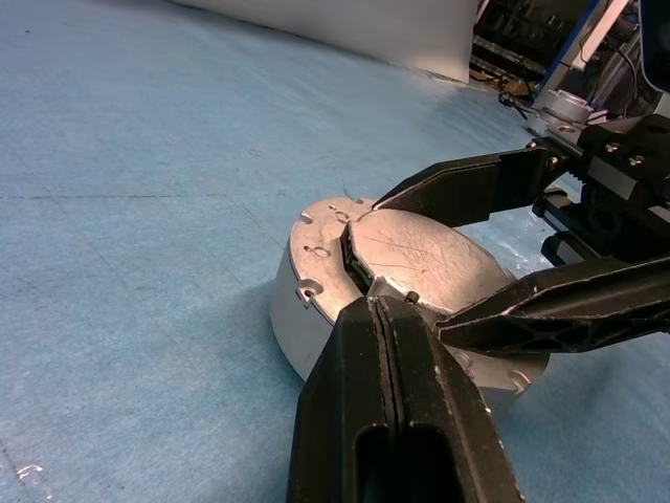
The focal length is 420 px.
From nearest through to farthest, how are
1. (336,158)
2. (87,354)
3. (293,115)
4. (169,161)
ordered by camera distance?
(87,354) < (169,161) < (336,158) < (293,115)

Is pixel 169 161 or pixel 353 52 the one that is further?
pixel 353 52

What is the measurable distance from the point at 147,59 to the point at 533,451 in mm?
351

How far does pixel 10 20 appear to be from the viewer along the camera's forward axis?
272 millimetres

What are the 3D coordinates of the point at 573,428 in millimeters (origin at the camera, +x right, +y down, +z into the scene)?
(94, 68, 163)

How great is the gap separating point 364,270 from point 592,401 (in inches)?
5.31

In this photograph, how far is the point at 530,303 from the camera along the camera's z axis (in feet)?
0.34

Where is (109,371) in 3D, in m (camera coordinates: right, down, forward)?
(-0.061, 0.031, 0.109)

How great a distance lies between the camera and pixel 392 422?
2.45 inches

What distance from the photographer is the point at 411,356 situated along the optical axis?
72 mm

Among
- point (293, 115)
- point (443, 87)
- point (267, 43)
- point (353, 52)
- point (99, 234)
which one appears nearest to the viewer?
point (99, 234)

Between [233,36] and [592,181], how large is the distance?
0.46m

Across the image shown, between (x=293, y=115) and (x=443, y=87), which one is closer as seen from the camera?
(x=293, y=115)

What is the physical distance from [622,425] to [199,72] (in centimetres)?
35.9

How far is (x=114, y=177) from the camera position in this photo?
7.02 inches

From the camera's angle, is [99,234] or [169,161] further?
[169,161]

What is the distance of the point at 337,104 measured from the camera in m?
0.42

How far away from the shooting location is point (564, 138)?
0.501 ft

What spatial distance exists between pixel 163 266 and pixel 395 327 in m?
0.10

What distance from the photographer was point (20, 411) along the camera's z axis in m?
0.09

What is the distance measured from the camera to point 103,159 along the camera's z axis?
186mm

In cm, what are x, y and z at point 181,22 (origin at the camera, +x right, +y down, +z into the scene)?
(-17.0, -25.5, 44.3)

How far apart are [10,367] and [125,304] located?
33 mm
